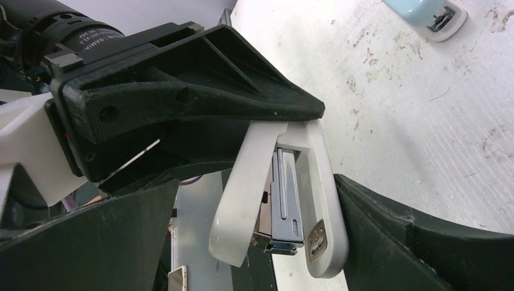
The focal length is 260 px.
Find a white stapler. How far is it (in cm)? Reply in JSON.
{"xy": [284, 145], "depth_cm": 14.1}
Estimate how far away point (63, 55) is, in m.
0.102
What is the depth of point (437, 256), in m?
0.061
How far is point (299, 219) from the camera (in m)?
0.115
